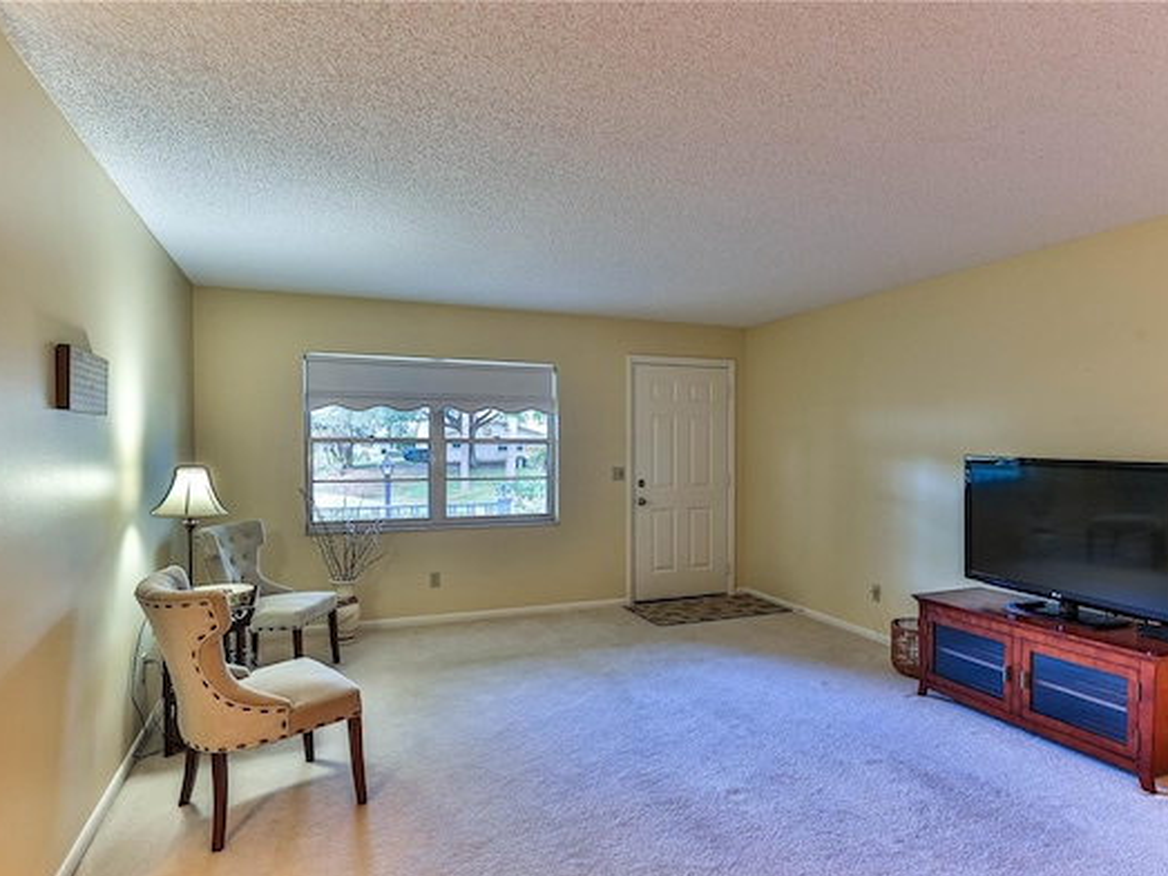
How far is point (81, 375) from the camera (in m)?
2.312
